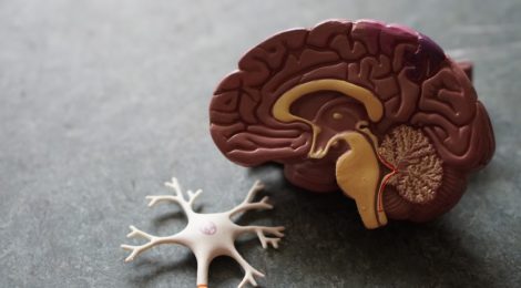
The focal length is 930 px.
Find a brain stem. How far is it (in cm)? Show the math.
Location: (361, 178)
Opposite edges: (349, 132), (374, 227)
Size in pixels = √((374 − 349)² + (227 − 132)²) = 98 px
Actual size ≈ 4.9 cm
Distance from the camera = focal length × actual size ÷ size in pixels = 930 × 4.9 ÷ 98 = 46.5 cm
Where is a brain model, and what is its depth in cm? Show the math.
Location: (356, 117)
Opposite edges: (218, 84), (493, 148)
Size in pixels = √((493 − 218)² + (148 − 84)²) = 282 px
Actual size ≈ 14.0 cm
Distance from the camera = focal length × actual size ÷ size in pixels = 930 × 14.0 ÷ 282 = 46.2 cm
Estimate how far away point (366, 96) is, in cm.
45.6
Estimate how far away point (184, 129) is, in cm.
55.7
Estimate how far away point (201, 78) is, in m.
0.601
